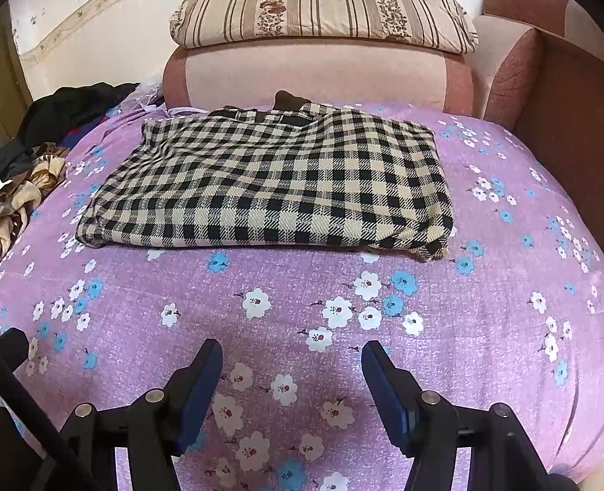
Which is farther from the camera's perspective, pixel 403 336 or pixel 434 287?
pixel 434 287

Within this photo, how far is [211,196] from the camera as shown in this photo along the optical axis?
0.755 feet

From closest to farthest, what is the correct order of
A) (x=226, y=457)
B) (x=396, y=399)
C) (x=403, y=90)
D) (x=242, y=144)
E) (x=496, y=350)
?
(x=396, y=399), (x=226, y=457), (x=496, y=350), (x=242, y=144), (x=403, y=90)

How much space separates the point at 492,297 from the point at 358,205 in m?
0.152

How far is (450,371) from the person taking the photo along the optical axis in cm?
15.3

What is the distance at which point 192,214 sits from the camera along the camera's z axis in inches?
8.92

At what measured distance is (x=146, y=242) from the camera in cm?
23.6

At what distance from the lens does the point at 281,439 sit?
0.428 ft

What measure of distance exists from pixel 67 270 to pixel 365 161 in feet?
1.246

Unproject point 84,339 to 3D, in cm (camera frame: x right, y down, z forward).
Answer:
(-20.6, 8.3, 17.4)

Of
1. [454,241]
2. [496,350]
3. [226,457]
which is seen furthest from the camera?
[454,241]

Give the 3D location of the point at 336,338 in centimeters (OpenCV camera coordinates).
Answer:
(2.5, 6.6, 17.9)

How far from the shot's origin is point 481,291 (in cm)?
19.8

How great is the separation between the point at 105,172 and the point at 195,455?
19.70 inches

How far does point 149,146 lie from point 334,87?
41.5 centimetres

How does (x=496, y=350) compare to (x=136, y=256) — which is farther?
(x=136, y=256)

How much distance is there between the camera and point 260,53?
1.604 feet

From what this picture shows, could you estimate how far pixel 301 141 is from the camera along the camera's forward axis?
12.85 inches

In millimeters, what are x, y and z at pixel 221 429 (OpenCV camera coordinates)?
(-52, 117, 134)

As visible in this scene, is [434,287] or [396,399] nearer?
[396,399]

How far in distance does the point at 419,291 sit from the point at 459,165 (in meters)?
0.255

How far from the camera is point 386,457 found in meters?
0.117

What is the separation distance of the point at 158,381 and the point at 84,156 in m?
0.603
